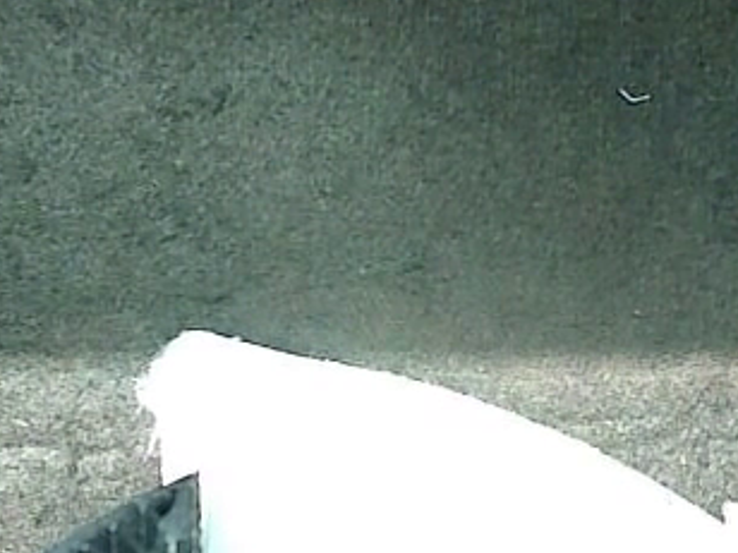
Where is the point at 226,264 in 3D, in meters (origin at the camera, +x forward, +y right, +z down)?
(0.216, -0.028, -0.002)

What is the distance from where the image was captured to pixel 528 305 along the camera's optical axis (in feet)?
0.75

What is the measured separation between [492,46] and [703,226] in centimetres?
5.8

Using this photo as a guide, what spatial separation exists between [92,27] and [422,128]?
6.6cm

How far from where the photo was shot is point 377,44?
8.36 inches

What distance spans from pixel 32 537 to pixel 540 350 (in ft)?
0.37

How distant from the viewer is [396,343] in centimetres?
22.5

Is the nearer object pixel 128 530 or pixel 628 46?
pixel 128 530

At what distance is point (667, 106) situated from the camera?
0.22 m

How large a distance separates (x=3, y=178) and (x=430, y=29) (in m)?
0.09

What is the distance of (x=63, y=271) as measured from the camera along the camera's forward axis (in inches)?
8.32

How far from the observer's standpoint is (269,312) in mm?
219

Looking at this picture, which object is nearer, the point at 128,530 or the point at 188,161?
the point at 128,530

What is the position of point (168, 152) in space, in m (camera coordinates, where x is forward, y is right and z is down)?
(0.210, -0.039, -0.024)

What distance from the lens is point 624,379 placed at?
0.23 meters

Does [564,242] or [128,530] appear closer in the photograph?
[128,530]

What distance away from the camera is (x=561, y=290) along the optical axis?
0.23 meters
